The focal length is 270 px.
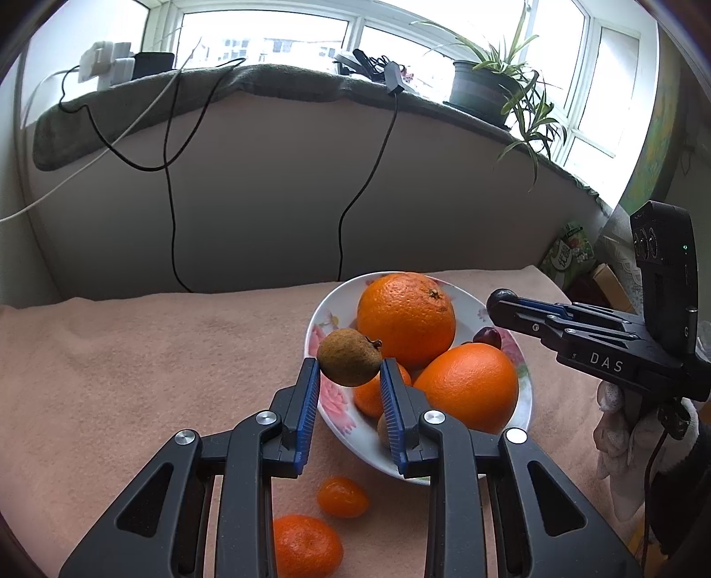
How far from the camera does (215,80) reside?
0.632 feet

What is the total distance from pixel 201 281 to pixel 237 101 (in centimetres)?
24.8

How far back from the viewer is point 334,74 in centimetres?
24.2

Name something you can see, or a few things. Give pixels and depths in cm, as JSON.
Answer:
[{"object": "brown fruit", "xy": [350, 363], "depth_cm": 11.3}, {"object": "cloth", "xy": [133, 378], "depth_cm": 14.2}, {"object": "oranges", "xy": [406, 318], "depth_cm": 16.4}]

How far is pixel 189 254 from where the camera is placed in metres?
0.316

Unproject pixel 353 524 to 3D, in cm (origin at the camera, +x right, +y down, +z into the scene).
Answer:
(0.2, 12.9, 11.4)

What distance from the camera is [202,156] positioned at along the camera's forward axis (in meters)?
0.245

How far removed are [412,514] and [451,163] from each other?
433 mm

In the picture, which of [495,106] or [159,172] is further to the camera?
[495,106]

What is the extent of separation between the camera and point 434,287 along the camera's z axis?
0.186 metres

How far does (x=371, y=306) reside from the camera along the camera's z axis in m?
0.177

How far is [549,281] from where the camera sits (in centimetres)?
37.2

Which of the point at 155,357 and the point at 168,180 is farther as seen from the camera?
the point at 168,180

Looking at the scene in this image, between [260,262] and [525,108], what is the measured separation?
45.1 cm

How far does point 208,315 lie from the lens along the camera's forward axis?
199 millimetres

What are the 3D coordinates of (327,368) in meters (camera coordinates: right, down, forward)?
(-0.010, 0.031, 0.115)

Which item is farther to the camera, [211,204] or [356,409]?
[211,204]

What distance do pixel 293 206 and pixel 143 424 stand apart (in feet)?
0.959
